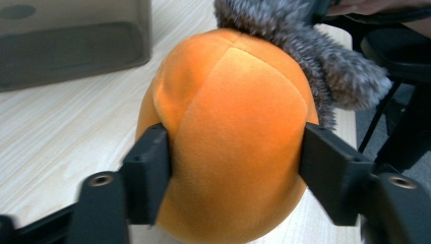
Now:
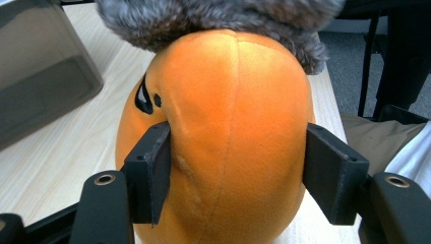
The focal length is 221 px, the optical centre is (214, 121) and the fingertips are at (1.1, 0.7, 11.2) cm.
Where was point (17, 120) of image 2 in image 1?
[67, 63]
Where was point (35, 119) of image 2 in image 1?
[82, 67]
